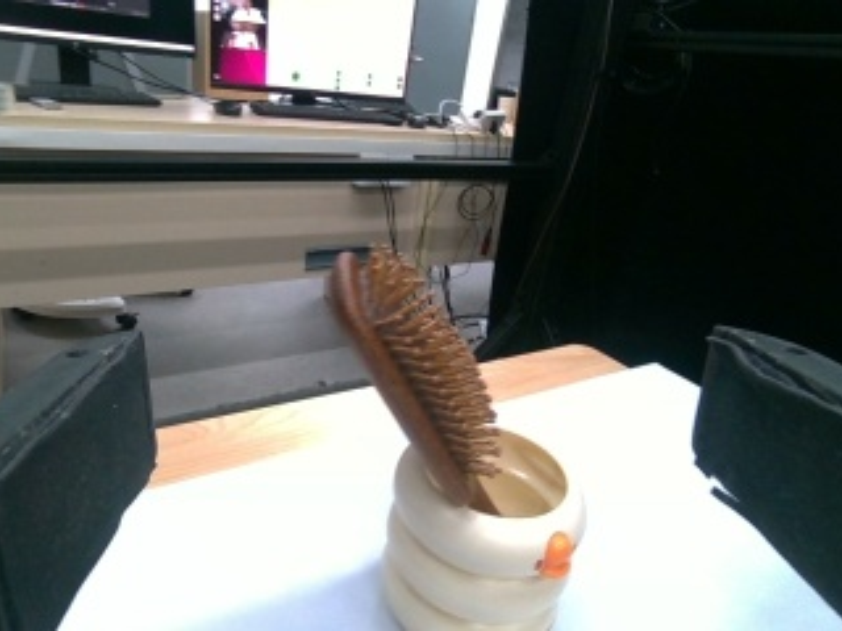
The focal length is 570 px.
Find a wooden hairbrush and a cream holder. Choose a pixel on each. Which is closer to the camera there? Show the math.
Wooden hairbrush: at (411, 348), depth ≈ 24.0 cm
Cream holder: at (472, 563), depth ≈ 27.5 cm
Comparison: 24.0 < 27.5
Closer: wooden hairbrush
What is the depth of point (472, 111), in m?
1.95
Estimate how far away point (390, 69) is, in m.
1.81
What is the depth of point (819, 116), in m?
1.11
